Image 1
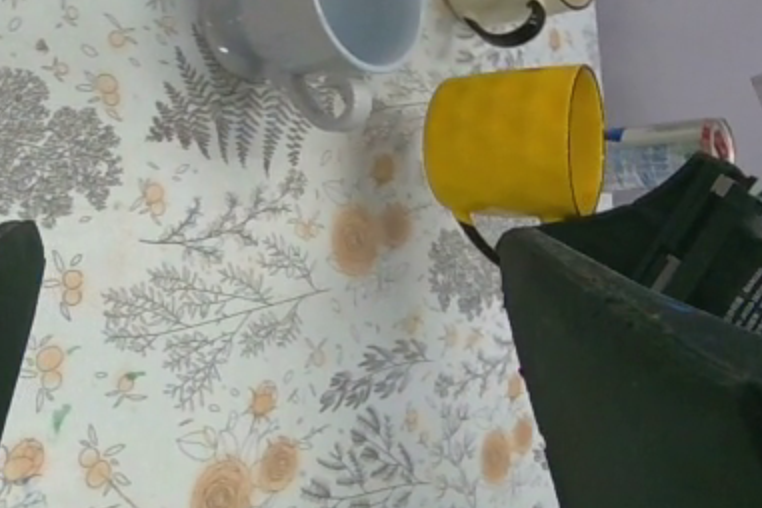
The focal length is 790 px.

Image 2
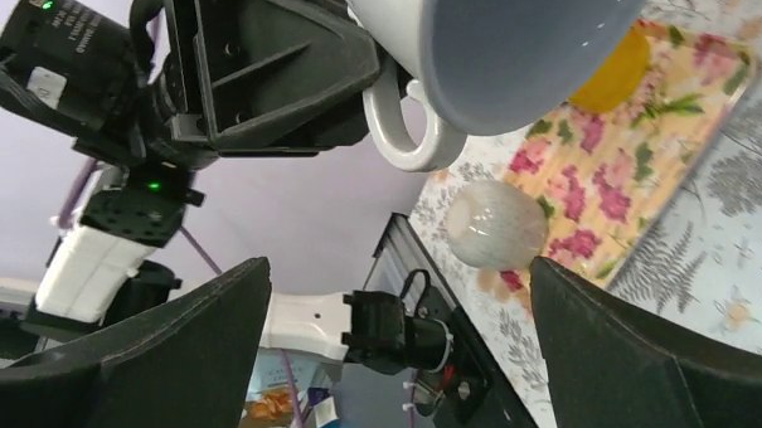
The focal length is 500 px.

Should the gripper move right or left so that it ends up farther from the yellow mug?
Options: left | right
left
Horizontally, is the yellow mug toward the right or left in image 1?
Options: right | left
right
